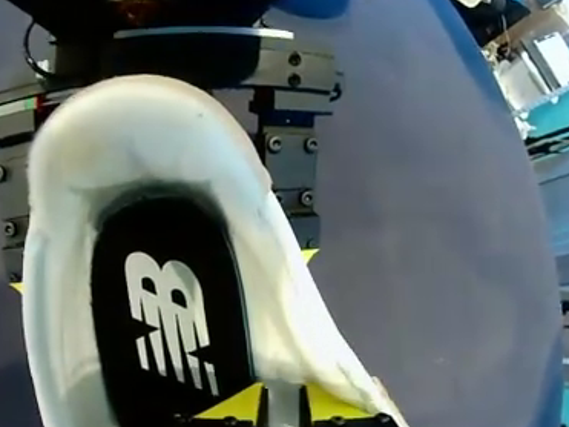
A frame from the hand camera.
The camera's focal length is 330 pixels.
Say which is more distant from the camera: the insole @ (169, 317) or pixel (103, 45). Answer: the insole @ (169, 317)
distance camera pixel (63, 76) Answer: 83 millimetres
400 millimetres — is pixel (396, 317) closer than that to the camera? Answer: yes
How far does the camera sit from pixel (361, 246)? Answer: 193 millimetres
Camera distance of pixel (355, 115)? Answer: 220 millimetres
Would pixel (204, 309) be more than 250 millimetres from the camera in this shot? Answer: no
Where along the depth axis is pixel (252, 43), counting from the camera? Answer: 91 millimetres
